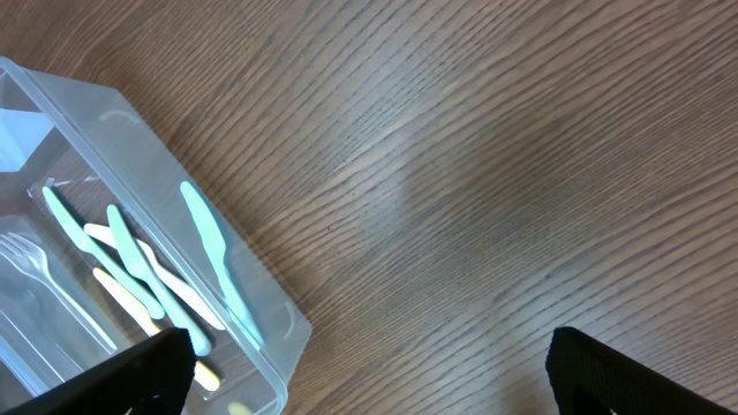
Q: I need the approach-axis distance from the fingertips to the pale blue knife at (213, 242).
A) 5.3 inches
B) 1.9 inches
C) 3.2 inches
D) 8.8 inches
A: D
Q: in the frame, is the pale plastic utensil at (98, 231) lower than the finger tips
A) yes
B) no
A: B
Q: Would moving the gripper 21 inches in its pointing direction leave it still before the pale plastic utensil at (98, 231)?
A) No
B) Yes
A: A
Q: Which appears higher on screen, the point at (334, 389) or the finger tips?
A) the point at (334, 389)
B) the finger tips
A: B
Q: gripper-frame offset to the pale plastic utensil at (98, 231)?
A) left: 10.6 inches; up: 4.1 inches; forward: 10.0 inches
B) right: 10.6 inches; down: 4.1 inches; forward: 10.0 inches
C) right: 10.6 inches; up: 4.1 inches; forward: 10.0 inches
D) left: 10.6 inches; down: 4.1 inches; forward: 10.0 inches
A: D
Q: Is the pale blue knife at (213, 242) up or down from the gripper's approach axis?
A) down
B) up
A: A
